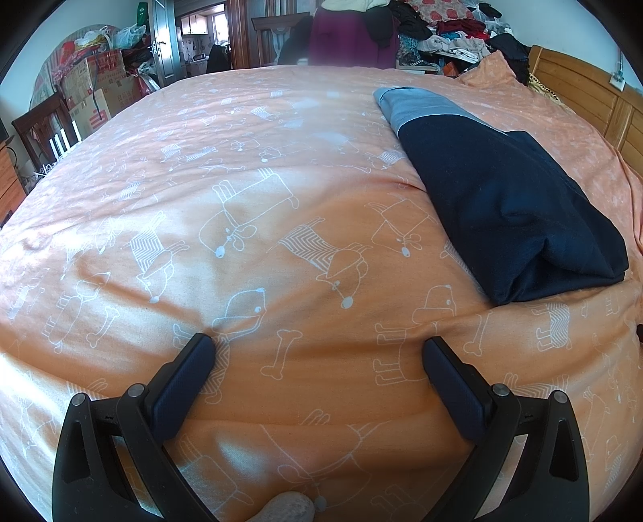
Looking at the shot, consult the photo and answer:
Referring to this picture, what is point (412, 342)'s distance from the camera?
0.11 metres

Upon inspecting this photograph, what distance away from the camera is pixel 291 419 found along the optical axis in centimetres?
8.6

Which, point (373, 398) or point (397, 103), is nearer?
point (373, 398)

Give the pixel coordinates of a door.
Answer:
[164, 40]

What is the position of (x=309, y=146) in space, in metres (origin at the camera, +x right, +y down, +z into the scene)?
(-0.009, -0.125, 0.232)

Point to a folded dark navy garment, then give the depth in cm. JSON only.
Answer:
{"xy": [506, 200], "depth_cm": 13.1}

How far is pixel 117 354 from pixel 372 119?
378 millimetres

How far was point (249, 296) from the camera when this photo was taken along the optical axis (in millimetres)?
119

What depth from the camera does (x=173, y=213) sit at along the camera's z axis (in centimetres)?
14.3

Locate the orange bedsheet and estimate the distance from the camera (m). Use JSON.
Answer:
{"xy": [281, 224], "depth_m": 0.145}

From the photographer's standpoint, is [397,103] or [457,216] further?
[397,103]

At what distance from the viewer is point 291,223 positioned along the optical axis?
0.479ft

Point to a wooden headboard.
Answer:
(594, 96)

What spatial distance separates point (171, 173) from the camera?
20.4 centimetres

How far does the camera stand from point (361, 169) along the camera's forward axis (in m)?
0.20

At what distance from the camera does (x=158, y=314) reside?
0.11 meters

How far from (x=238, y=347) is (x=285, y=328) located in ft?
0.08

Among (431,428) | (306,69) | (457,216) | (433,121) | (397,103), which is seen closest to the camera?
(431,428)

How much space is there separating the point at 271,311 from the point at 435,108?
1.010 ft

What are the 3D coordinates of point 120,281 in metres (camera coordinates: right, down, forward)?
(-0.119, 0.007, 0.114)

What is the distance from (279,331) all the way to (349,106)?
375 mm
